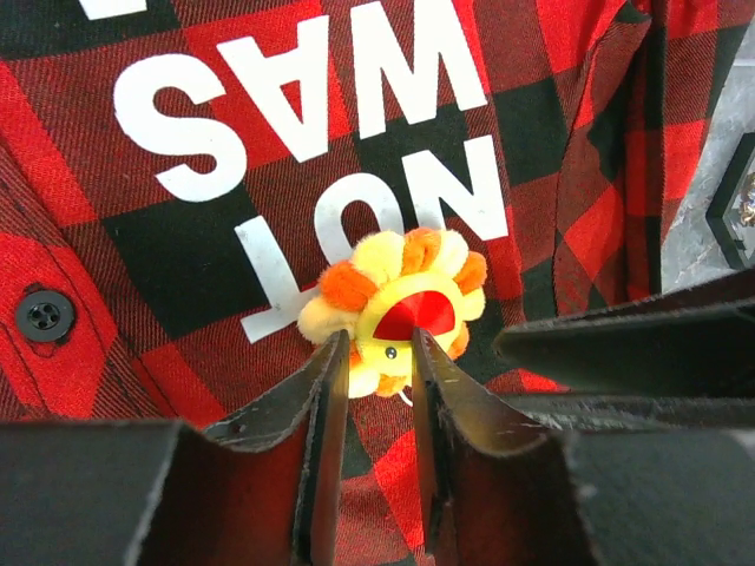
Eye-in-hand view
Estimate depth: the brooch near (395, 309). A rough figure will do. Tell me briefly. 14 cm.
